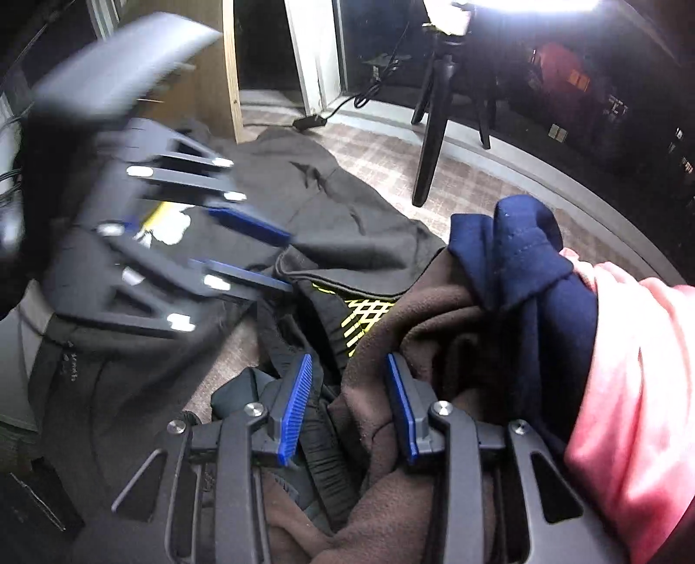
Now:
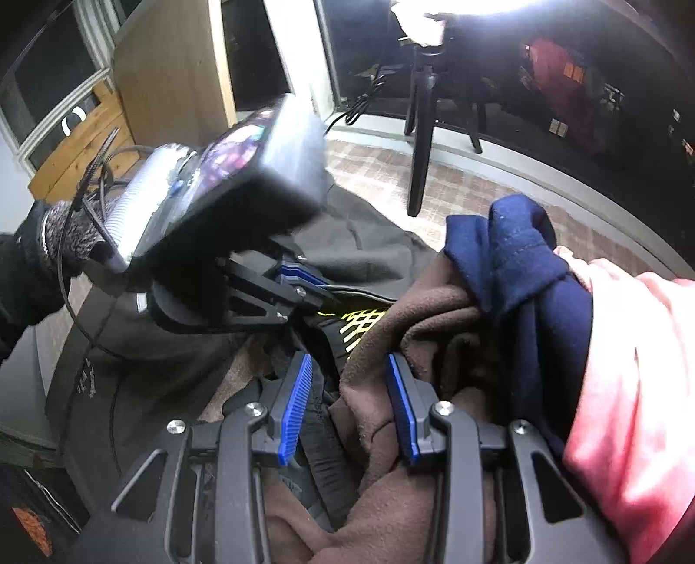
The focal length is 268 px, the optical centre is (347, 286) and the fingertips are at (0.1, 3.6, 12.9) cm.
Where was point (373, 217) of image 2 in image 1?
[378, 203]
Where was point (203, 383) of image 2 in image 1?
[189, 371]
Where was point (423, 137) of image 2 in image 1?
[436, 127]
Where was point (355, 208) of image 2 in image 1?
[360, 193]
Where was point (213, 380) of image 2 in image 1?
[200, 368]
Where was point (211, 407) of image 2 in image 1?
[198, 397]
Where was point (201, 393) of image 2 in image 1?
[187, 382]
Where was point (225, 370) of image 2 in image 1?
[213, 358]
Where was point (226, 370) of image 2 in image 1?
[215, 357]
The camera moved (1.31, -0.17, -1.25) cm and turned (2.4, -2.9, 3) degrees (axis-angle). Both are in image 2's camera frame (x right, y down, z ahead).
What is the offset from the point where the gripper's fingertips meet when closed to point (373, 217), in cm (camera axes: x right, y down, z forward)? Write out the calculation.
In image 1: (378, 203)
Lens distortion: small
Without the rotation = (378, 203) rotated by (-2.4, 2.9, -3) degrees = (387, 213)
Parallax in x = 387 − 373 = 14 px
Pixels from centre = 387 − 347 = 40 px
Depth = (focal length × move right − pixels from centre × move ahead) / parallax = (268 × 1.31 − 40 × (-1.25)) / 14 = (351.08 − (-50)) / 14 = 401.08 / 14 = 28.6 cm
Right of the camera ≈ 2.9 cm
Down from the camera ≈ -7.7 cm
From the fingertips = (right, down, depth) − fingertips = (2.9, -7.7, 28.6) − (0.1, 3.6, 12.9) = (2.8, -11.3, 15.7) cm
Between the fingers? no
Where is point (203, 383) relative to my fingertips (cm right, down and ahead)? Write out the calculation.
In image 1: (189, 371)
Lens distortion: too large to triangulate
Depth by eye ≈ 20.6 cm
Right of the camera ≈ -13.0 cm
Down from the camera ≈ 8.8 cm
From the fingertips = (right, down, depth) − fingertips = (-13.0, 8.8, 20.6) − (0.1, 3.6, 12.9) = (-13.1, 5.2, 7.7) cm
Between the fingers? no
